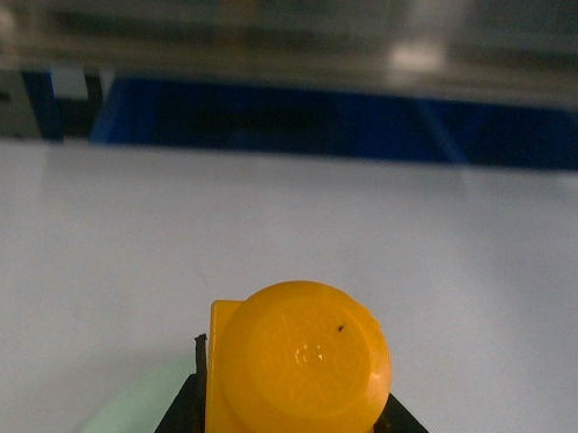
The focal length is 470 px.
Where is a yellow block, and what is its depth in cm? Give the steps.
Position in the image: (300, 369)
Endpoints: (206, 418), (377, 418)
Apparent size = 377 - 206 = 171 px
True size ~ 2.7 cm
Distance = focal length * true size / apparent size = 470 * 2.7 / 171 = 7.4 cm
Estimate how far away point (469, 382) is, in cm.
25.3
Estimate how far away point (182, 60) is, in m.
0.259
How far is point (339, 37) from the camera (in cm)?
24.7
